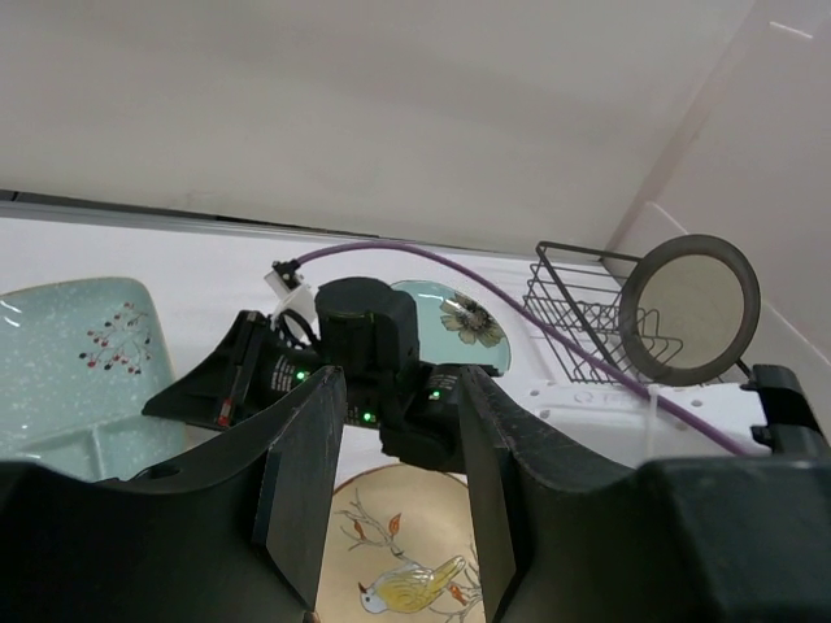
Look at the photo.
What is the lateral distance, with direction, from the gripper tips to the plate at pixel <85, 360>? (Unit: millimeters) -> Close to 295 millimeters to the left.
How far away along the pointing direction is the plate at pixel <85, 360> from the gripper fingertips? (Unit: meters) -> It's 0.176 meters.
